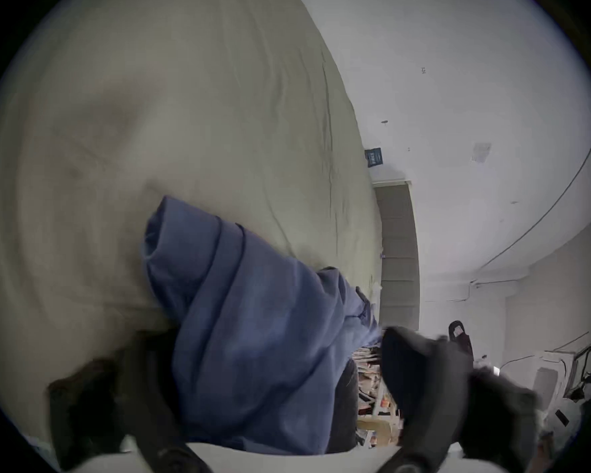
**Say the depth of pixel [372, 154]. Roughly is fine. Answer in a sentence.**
In camera coordinates, pixel [372, 154] has a depth of 126 centimetres.

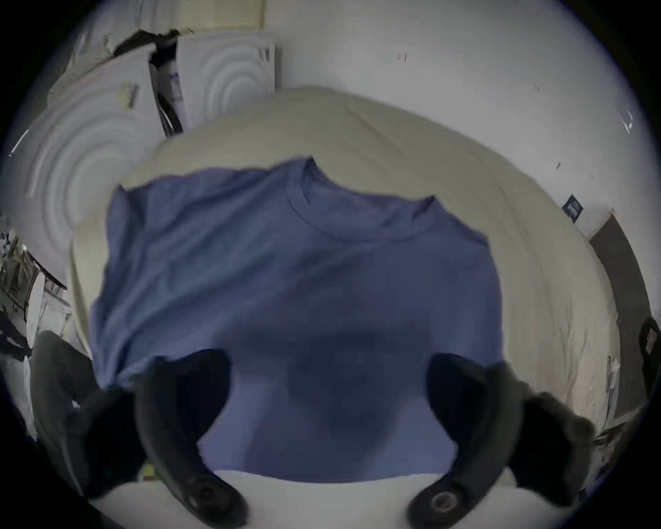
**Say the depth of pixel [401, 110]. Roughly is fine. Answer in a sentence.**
In camera coordinates, pixel [401, 110] has a depth of 61 centimetres.

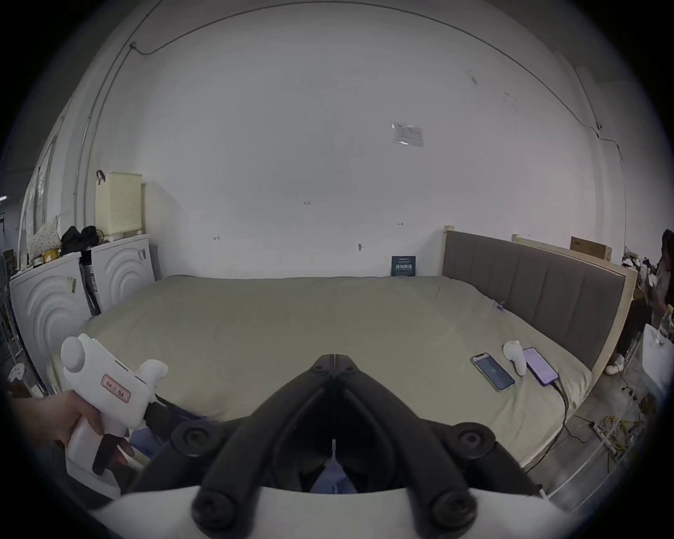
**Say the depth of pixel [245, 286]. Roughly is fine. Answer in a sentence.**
In camera coordinates, pixel [245, 286] has a depth of 106 centimetres.

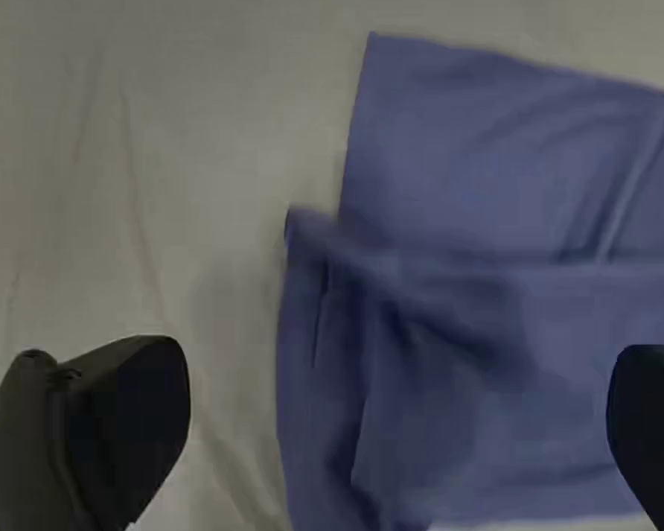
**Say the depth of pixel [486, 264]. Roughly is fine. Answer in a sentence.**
In camera coordinates, pixel [486, 264] has a depth of 22 centimetres.

